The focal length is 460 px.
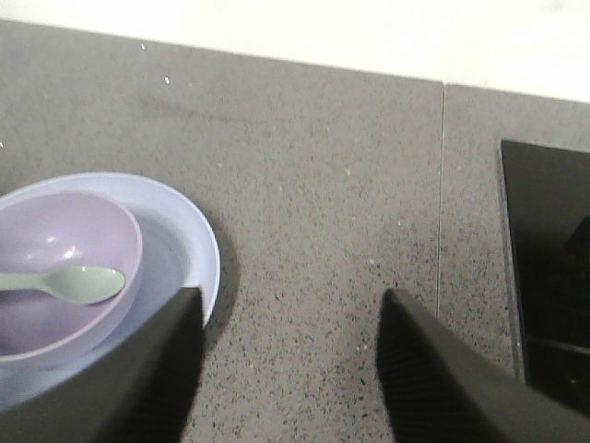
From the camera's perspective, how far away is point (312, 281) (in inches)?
14.89

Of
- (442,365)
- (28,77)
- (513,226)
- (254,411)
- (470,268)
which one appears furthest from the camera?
(28,77)

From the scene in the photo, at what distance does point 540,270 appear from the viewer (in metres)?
0.39

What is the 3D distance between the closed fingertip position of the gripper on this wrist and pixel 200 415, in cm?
22.5

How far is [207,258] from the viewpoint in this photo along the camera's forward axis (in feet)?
1.19

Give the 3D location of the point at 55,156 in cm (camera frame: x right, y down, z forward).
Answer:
(-24.8, -5.0, 47.8)

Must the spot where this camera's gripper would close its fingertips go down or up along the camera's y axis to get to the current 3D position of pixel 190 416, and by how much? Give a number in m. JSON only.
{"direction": "down", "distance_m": 0.111}

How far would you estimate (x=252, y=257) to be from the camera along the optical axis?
0.39 m

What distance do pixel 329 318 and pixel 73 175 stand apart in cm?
26.0

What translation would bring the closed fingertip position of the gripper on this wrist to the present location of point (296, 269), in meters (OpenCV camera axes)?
(0.001, 0.025, 0.264)

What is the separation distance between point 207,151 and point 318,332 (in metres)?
0.23

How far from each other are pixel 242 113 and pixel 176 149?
9.2 cm

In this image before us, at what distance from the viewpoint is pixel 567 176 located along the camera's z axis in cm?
46.2

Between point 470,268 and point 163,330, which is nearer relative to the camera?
point 163,330

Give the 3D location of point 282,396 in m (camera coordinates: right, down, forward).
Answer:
(-0.009, 0.132, 0.316)

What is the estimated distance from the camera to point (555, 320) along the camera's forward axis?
1.161ft

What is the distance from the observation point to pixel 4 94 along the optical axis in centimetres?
55.3

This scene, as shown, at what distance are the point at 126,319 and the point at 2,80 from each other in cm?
41.1

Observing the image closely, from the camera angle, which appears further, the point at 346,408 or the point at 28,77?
the point at 28,77

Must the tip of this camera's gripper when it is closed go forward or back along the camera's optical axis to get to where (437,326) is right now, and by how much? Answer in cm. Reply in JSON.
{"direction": "back", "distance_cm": 2.3}

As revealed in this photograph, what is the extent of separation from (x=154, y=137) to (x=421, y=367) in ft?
1.51

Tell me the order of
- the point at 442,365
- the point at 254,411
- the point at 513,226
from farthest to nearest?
the point at 513,226, the point at 254,411, the point at 442,365

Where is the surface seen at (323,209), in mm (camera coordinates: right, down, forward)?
(26, 4, 433)

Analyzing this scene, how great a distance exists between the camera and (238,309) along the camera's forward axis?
35.8cm

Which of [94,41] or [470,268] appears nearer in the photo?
[470,268]

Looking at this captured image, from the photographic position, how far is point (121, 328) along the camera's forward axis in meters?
0.34

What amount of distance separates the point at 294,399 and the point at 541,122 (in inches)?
16.67
